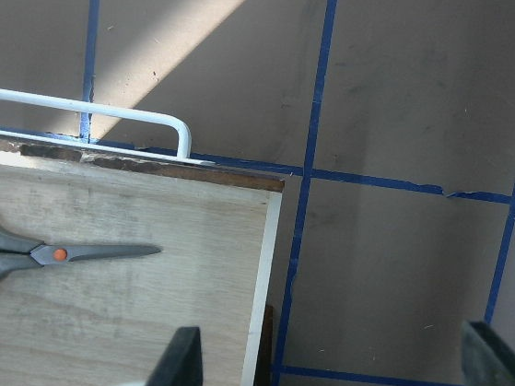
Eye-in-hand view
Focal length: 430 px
State the lateral offset of the white bar handle at (6,95) with respect to the gripper tips.
=> Left: 8.9 inches.
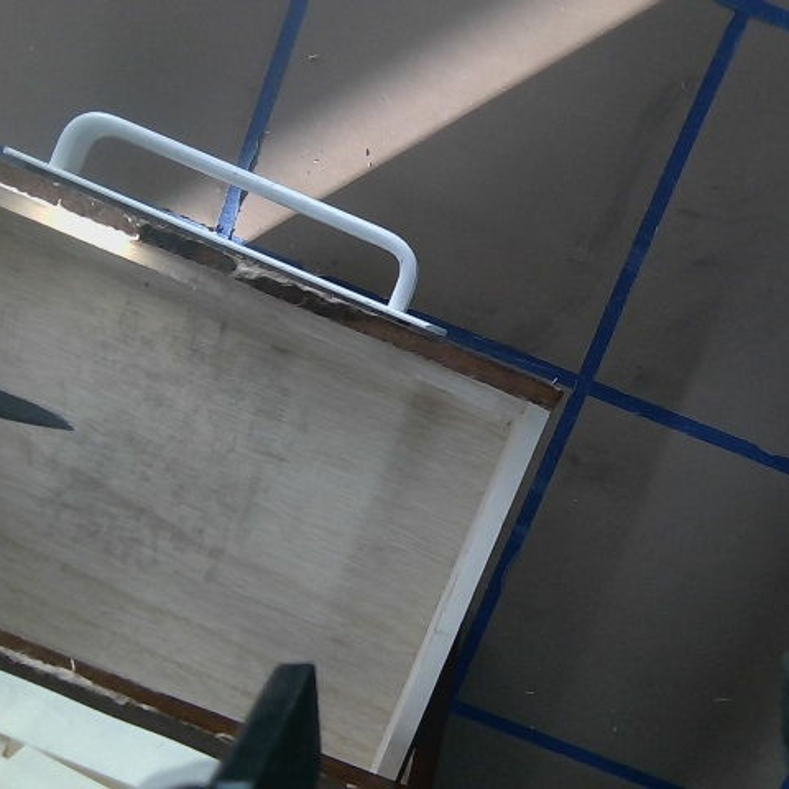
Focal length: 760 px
State the lateral offset of the white bar handle at (87,127) with respect to the gripper tips.
=> Left: 7.2 inches.
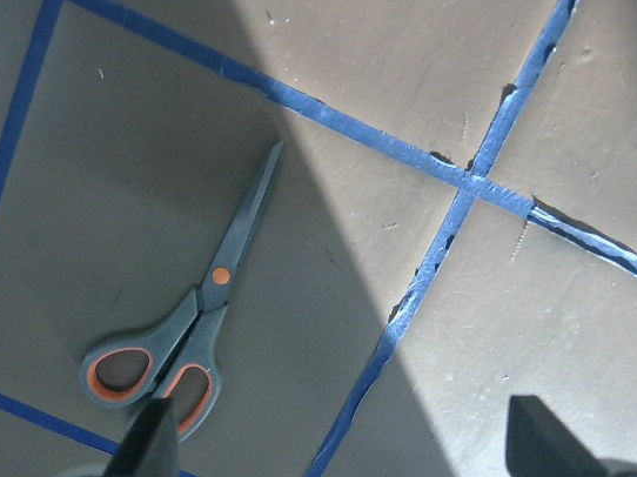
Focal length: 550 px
State the lateral offset of the scissors at (163,358) with respect to the gripper tips.
=> Left: 3.8 inches.
